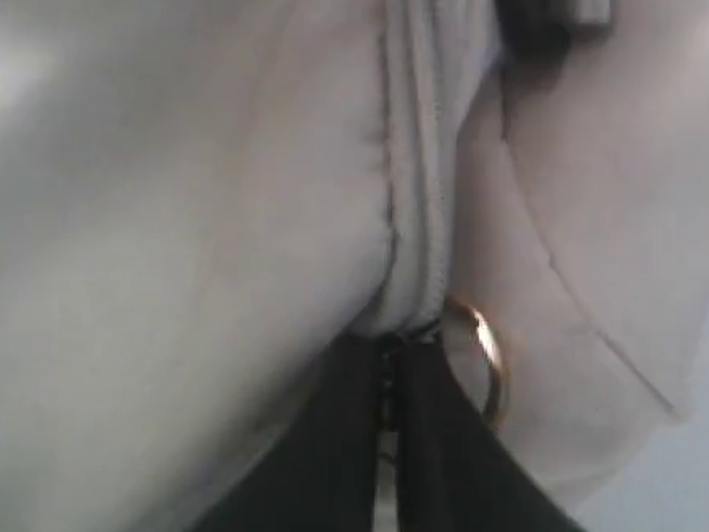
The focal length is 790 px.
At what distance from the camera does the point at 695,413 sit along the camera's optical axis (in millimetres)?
283

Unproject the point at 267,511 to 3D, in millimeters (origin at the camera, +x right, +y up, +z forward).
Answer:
(-8, -22, 76)

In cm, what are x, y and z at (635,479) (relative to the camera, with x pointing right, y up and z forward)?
(9.9, -7.4, 28.3)

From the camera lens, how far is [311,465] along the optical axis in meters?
0.085

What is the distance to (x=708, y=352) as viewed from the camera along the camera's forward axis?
283 mm

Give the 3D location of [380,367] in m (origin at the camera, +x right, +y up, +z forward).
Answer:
(0.004, -0.014, 0.110)

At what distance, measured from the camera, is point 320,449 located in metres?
0.088

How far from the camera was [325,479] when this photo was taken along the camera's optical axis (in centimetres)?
8.3

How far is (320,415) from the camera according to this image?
95 mm

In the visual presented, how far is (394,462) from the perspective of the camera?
11.1 cm

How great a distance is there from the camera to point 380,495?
0.377 feet

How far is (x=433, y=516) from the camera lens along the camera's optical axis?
0.077m
